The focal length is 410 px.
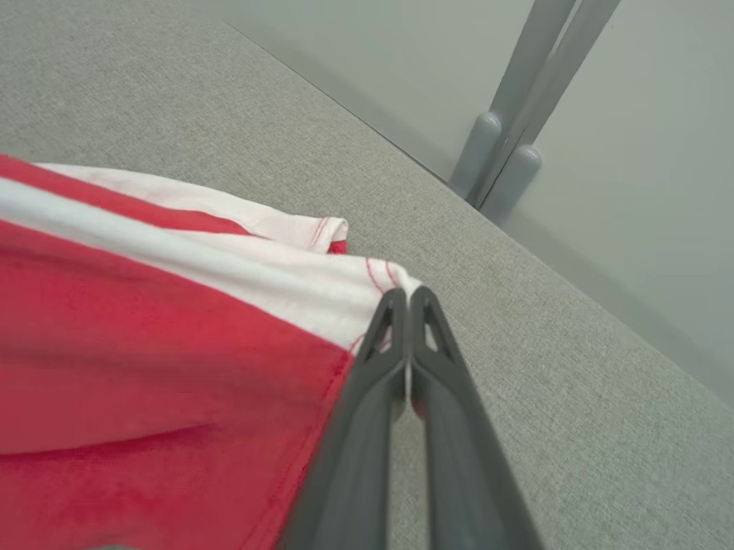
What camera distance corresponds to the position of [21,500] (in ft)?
0.588

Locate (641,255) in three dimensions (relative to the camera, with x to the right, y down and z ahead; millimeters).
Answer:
(339, -24, 480)

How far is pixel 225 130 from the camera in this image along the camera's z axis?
30.2cm

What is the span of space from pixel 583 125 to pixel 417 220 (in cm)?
28.8

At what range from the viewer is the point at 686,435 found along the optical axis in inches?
9.70

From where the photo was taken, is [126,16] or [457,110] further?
[457,110]

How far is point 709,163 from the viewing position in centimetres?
37.1

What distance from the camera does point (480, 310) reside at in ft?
0.860

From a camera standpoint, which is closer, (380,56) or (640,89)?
(640,89)

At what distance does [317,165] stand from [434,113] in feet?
1.096

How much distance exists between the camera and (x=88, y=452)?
0.189 meters

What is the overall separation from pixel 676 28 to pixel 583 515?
1.288ft

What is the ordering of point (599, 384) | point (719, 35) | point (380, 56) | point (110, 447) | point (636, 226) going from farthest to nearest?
point (380, 56)
point (636, 226)
point (719, 35)
point (599, 384)
point (110, 447)

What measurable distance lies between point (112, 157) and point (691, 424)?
1.370 feet

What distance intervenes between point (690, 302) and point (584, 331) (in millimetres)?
319

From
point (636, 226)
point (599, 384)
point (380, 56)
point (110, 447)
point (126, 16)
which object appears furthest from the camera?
point (380, 56)

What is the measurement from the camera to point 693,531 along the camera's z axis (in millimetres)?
215

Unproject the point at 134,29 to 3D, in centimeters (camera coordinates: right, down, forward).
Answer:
(-20.1, -21.3, 35.3)

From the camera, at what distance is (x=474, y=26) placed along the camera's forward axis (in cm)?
44.5

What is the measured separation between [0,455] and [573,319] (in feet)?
1.063

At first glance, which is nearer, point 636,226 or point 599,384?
point 599,384

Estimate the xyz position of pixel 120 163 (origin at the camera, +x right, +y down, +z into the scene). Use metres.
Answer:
(-0.161, -0.073, 0.272)

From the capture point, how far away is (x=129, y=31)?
1.150ft
